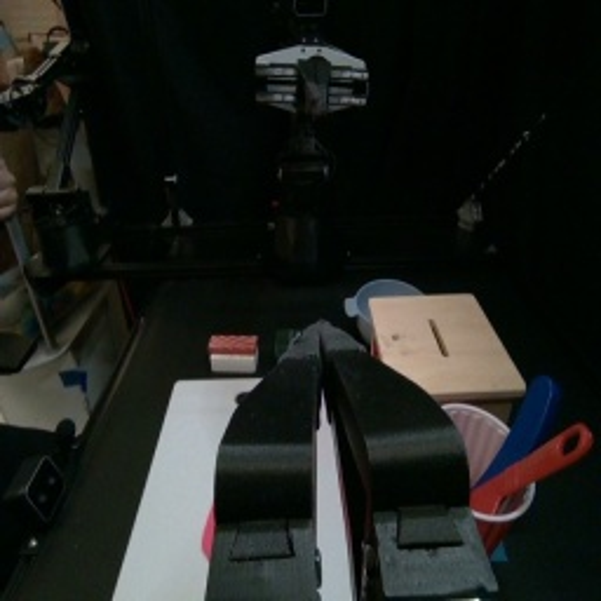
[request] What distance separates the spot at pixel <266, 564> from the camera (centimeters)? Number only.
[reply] 6.6
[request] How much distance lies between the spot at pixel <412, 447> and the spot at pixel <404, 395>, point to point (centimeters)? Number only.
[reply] 1.6
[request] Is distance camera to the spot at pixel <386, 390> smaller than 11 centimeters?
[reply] yes
